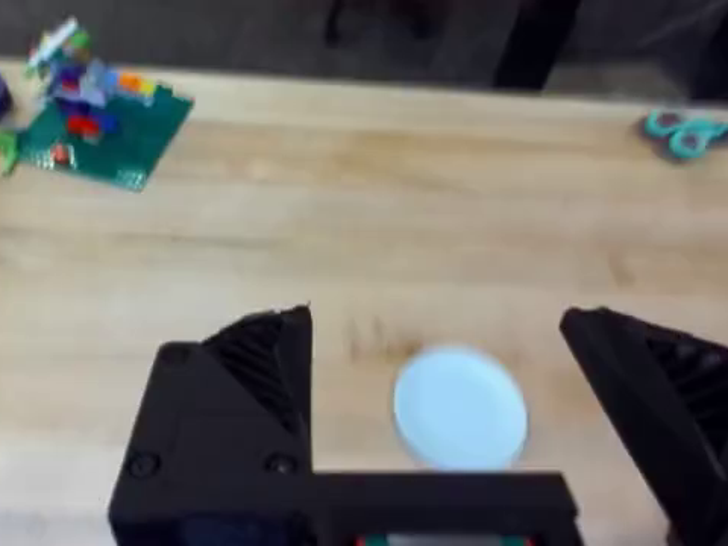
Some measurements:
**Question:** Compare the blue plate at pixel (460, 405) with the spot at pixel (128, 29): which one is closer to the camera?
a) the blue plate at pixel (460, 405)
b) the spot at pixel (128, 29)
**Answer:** a)

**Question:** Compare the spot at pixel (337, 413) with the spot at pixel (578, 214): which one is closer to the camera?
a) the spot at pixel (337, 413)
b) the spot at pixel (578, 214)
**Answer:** a)

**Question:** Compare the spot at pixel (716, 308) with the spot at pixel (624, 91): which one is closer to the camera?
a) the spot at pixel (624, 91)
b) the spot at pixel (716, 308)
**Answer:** b)

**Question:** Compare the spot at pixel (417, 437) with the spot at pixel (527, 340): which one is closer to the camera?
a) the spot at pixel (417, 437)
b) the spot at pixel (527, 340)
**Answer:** a)

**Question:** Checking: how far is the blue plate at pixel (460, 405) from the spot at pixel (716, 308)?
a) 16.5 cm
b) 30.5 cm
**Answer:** b)

